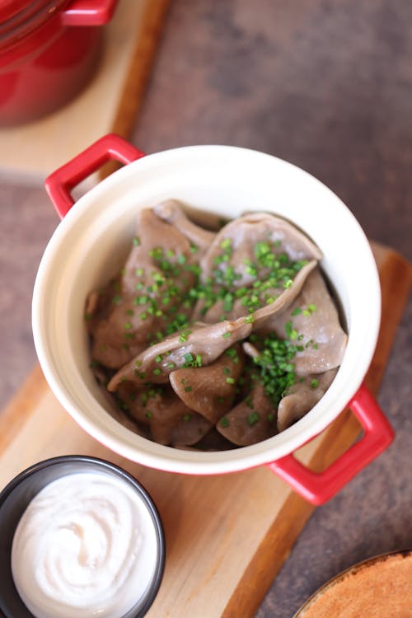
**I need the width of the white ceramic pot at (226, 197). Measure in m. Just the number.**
0.13

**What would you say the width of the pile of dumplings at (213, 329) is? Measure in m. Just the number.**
0.10

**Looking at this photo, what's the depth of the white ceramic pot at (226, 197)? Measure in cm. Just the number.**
41

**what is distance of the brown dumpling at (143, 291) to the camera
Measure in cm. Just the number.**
41

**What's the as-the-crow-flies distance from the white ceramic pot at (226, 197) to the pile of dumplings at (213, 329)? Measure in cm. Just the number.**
6

